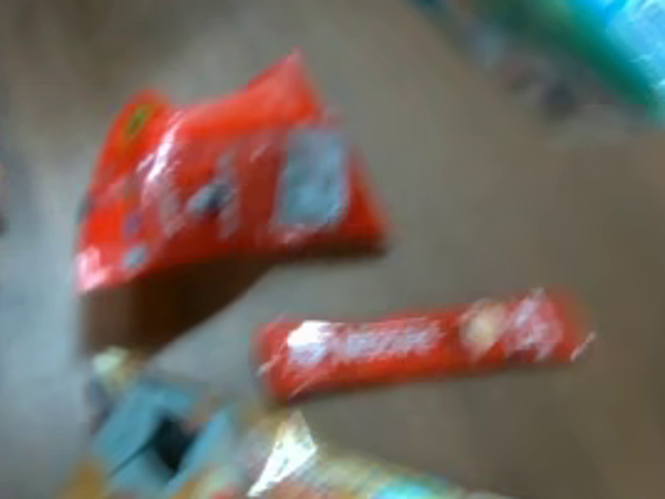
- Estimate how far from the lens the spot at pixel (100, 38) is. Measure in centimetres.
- about 44.7 centimeters
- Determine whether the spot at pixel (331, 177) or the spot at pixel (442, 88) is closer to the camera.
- the spot at pixel (331, 177)
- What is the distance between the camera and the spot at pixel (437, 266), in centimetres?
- about 40.5 centimeters
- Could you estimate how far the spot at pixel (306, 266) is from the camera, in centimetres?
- about 38.8 centimeters
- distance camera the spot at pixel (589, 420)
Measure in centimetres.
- about 37.3 centimeters
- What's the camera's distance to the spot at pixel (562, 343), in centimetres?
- about 39.0 centimeters
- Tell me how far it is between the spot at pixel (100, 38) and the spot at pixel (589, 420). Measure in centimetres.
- about 32.6 centimeters
